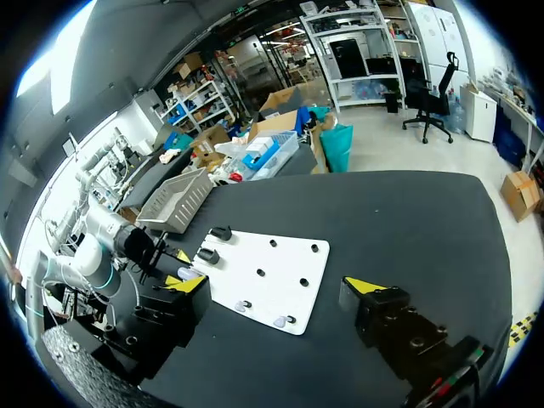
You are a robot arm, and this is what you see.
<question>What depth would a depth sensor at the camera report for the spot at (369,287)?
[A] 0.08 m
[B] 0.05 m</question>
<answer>A</answer>
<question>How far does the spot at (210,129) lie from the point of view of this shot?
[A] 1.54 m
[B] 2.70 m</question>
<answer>B</answer>
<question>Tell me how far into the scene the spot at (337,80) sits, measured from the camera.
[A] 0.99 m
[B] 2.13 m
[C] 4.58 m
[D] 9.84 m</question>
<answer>B</answer>
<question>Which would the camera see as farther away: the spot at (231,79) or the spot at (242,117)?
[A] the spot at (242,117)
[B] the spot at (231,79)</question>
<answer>A</answer>
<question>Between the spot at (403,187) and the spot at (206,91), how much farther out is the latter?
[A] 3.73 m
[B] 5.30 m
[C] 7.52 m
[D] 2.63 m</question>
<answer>D</answer>
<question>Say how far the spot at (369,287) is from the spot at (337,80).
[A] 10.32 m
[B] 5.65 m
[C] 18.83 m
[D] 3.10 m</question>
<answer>D</answer>
